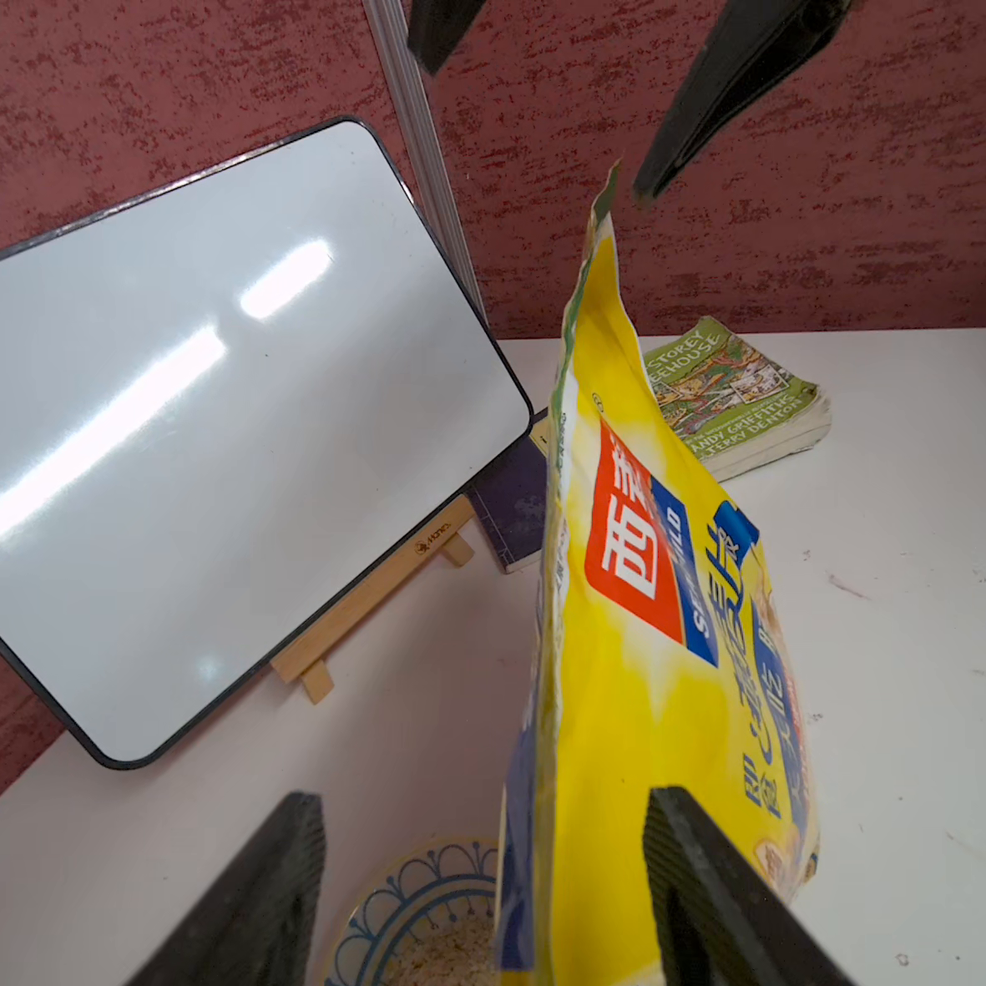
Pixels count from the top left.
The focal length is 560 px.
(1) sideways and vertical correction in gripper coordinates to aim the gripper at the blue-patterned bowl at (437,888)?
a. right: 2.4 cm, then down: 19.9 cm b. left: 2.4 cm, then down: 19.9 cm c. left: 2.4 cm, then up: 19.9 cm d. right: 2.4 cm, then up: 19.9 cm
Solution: b
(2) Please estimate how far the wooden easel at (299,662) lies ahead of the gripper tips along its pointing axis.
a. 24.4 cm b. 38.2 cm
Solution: a
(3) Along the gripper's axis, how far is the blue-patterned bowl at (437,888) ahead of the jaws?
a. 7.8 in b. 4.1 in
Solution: b
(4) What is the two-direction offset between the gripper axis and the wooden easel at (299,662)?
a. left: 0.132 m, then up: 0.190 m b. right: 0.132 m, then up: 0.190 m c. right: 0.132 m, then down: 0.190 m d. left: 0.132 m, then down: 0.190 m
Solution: d
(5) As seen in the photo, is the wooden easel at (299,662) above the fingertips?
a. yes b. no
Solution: a
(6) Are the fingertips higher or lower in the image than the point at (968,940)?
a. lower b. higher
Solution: b
